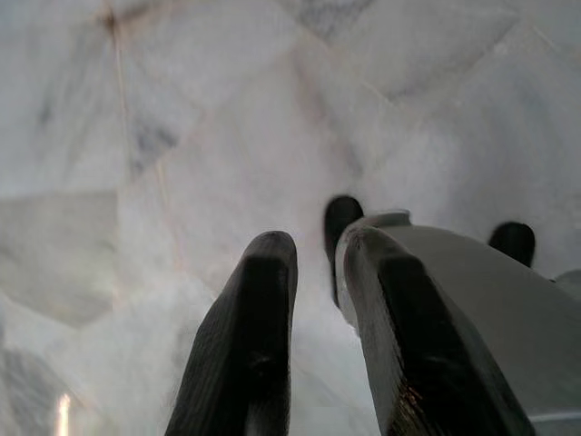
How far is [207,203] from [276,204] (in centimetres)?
12.9

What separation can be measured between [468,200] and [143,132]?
23.61 inches

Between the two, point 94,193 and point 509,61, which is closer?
point 509,61

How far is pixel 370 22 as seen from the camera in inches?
25.24

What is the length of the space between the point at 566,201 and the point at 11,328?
107.5cm

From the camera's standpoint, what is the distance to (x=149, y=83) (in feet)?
2.260

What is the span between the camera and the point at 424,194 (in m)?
0.638

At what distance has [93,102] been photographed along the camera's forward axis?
70.3 centimetres

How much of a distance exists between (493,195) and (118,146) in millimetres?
684

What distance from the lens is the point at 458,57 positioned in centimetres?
62.7

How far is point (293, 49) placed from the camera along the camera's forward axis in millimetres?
657

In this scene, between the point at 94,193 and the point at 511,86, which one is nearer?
the point at 511,86

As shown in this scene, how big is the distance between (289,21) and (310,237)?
0.388 m

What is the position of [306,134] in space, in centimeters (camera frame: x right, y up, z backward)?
(2.2, 14.6, -66.0)

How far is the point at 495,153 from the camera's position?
0.625 m

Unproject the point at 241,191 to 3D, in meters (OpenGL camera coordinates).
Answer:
(-0.097, 0.047, -0.677)

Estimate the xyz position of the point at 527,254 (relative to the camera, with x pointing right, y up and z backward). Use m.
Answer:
(0.390, -0.063, -0.613)

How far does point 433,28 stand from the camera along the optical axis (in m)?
0.630

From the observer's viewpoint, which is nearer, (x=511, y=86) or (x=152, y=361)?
(x=511, y=86)

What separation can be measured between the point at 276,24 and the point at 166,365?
26.38 inches

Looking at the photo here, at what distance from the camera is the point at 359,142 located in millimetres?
649
